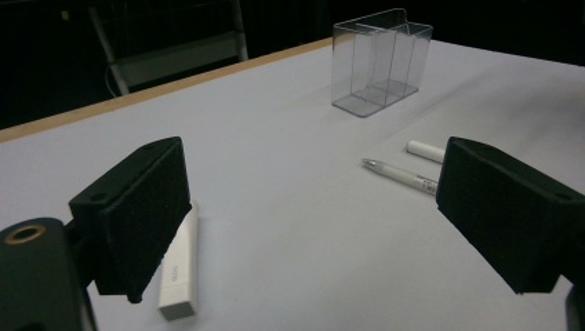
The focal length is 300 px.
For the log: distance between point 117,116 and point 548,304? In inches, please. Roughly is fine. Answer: Around 19 in.
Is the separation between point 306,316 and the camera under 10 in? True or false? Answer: True.
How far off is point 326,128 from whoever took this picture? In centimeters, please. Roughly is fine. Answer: Around 36 cm.
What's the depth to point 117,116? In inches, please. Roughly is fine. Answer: Around 16 in.
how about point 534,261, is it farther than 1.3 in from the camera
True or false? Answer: True.
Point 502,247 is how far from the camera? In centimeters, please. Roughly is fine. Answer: Around 7 cm.
